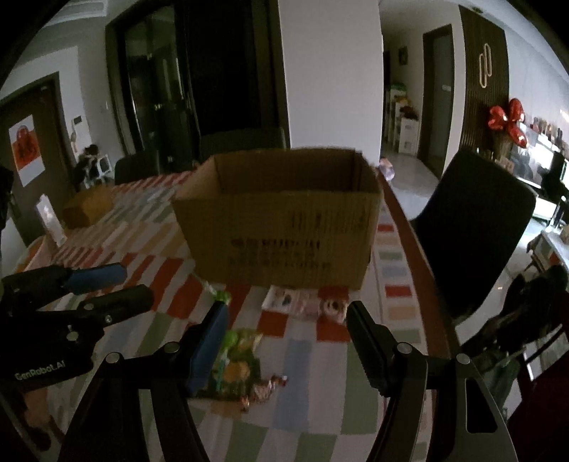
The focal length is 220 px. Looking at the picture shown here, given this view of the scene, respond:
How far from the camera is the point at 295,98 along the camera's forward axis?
1129 millimetres

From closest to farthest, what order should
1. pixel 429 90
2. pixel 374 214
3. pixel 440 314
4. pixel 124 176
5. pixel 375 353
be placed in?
pixel 375 353
pixel 374 214
pixel 440 314
pixel 124 176
pixel 429 90

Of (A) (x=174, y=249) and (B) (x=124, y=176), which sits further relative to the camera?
(B) (x=124, y=176)

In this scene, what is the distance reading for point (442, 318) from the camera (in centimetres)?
23.3

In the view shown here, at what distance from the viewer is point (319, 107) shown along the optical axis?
1152 mm

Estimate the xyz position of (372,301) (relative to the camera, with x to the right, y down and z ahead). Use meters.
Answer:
(0.114, 0.076, 0.274)

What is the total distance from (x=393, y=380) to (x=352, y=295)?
0.753 ft

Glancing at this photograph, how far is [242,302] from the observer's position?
0.291m

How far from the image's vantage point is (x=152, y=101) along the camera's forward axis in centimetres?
129.2

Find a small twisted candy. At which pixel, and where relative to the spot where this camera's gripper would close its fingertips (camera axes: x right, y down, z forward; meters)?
[267,386], offset (-0.023, 0.113, 0.069)

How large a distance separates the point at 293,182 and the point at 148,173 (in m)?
0.803

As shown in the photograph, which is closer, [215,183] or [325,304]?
[325,304]

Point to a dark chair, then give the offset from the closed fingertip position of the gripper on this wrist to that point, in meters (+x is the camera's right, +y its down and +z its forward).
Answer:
(473, 227), offset (0.540, -0.087, 0.339)

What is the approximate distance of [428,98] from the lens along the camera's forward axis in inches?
85.81

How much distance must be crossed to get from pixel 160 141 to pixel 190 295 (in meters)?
1.870

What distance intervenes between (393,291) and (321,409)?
0.186m

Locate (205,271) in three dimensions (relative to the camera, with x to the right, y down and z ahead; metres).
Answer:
(-0.118, 0.038, 0.299)

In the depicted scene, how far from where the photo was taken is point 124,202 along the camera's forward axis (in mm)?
623

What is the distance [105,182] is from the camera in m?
1.538
